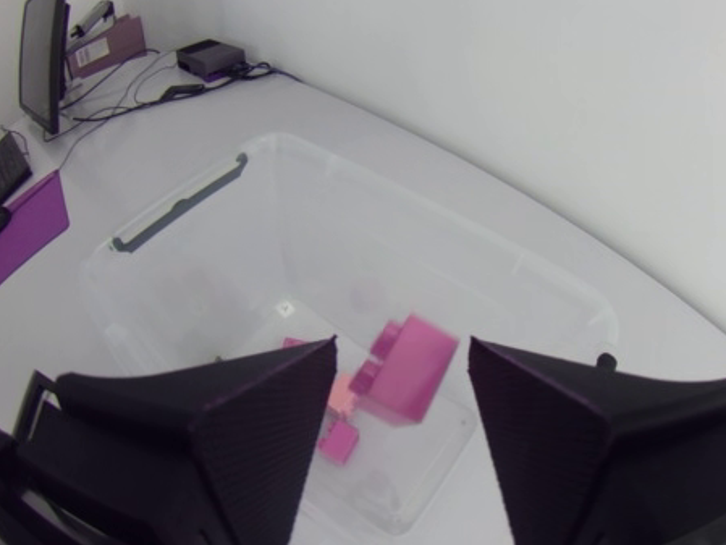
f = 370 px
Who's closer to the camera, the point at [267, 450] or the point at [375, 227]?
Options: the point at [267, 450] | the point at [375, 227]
the point at [267, 450]
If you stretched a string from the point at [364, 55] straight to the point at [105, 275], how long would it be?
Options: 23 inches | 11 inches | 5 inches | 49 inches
23 inches
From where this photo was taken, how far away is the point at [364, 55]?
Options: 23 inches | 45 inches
23 inches
